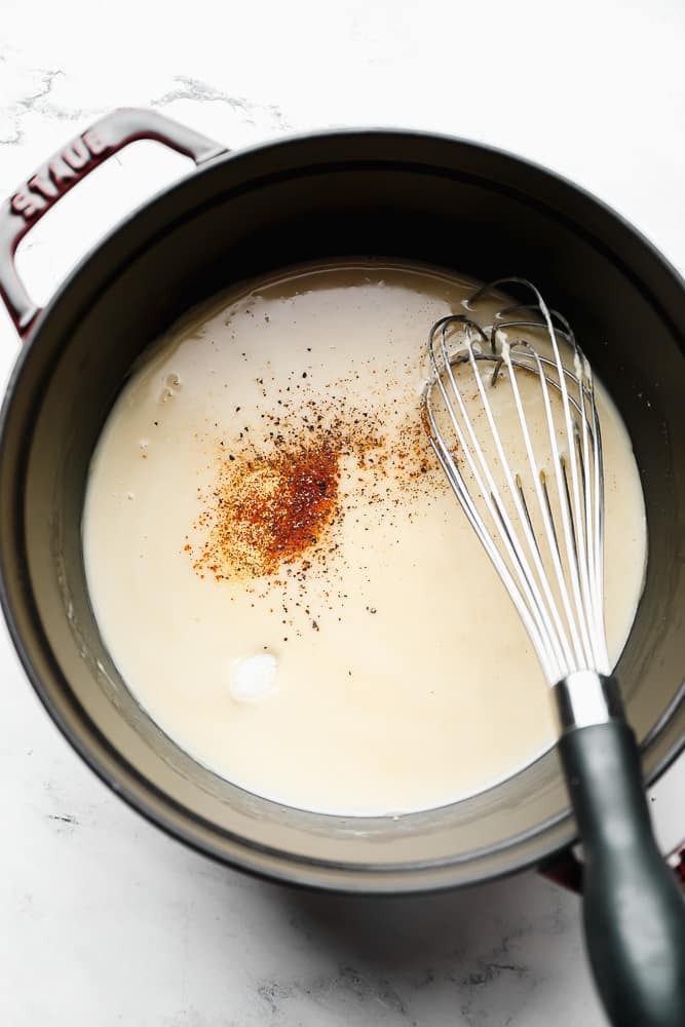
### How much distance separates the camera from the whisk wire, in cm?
52.1 centimetres

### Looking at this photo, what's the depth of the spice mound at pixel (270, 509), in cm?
51.4 centimetres

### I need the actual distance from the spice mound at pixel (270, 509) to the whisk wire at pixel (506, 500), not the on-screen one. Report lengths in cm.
8.7 centimetres

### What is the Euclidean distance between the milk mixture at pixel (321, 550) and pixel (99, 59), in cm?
20.9 centimetres

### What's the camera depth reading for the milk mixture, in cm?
51.2 centimetres

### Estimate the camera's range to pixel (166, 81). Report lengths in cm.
54.0 centimetres

